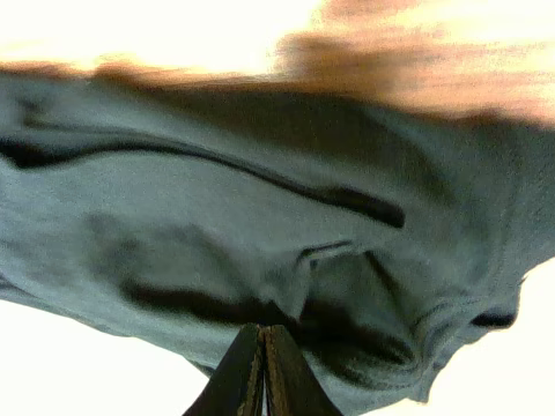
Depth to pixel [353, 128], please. Roughly 14.6 centimeters.
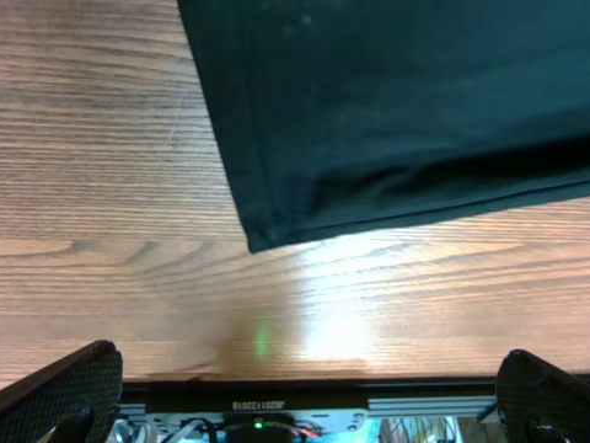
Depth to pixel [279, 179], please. Roughly 18.3 centimeters.
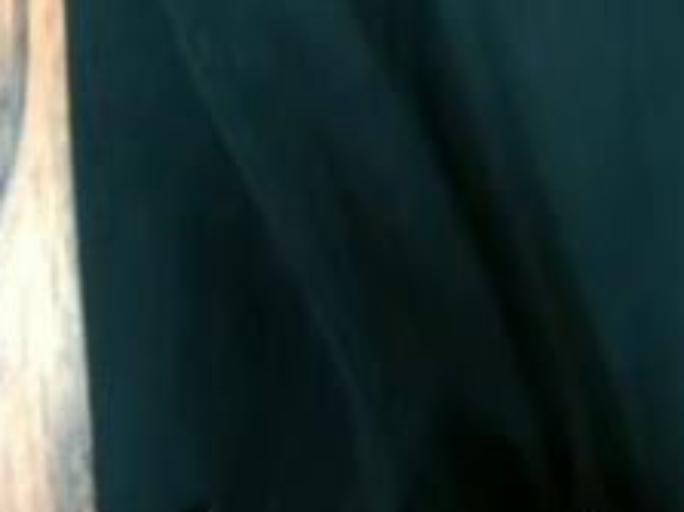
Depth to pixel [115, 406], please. Roughly 15.4 centimeters.
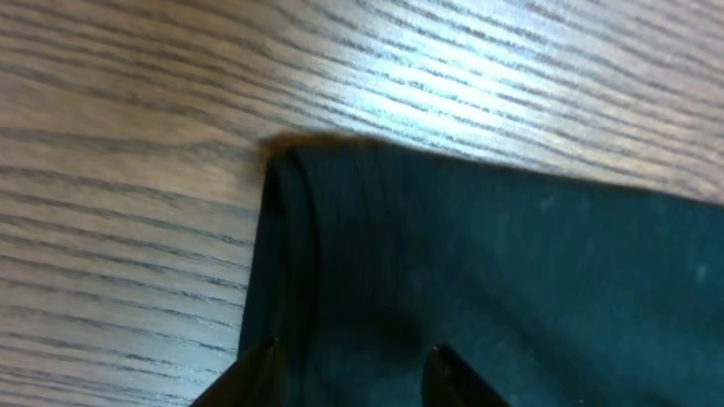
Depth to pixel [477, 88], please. Roughly 12.5 centimeters.
